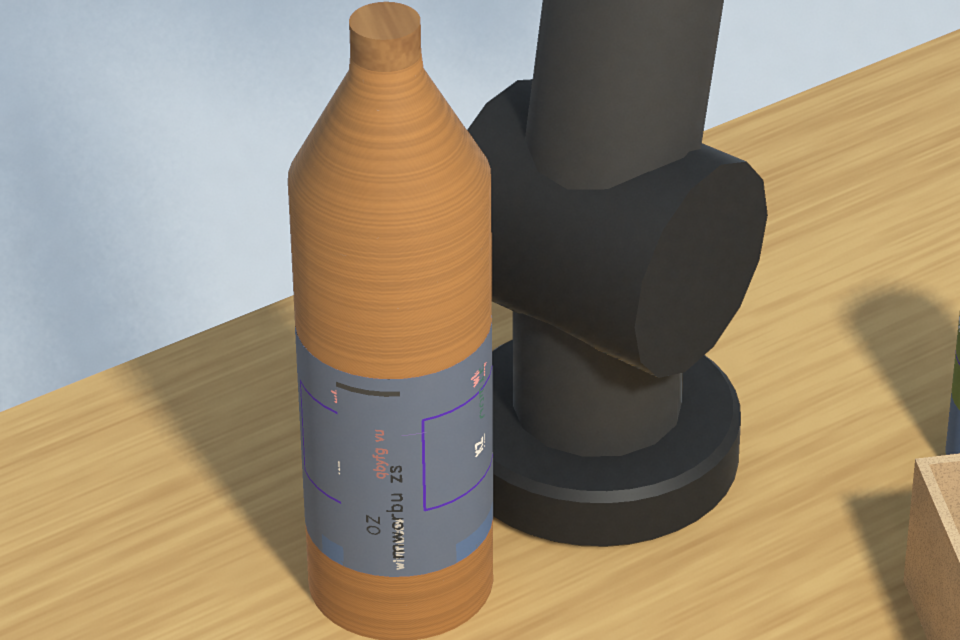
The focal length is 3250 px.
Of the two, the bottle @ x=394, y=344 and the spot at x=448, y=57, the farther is the spot at x=448, y=57.
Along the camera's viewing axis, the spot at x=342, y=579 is one hundred fifty centimetres out.
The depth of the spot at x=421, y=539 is one hundred forty-seven centimetres.
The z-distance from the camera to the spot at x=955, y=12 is three hundred nineteen centimetres.
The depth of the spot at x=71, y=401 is one hundred sixty-five centimetres.
